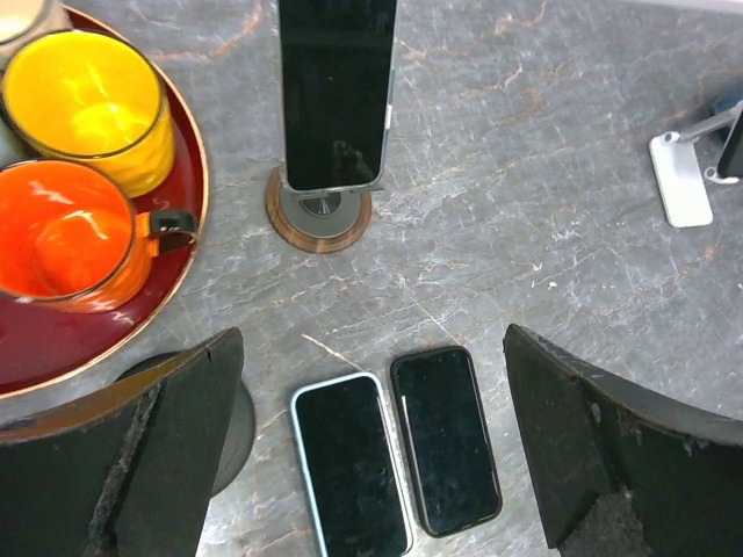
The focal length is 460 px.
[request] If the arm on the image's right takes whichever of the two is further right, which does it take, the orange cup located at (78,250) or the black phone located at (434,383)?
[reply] the black phone
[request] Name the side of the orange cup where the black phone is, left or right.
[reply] right
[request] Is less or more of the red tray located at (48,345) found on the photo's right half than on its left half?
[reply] less
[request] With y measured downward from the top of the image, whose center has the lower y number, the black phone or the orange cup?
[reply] the orange cup
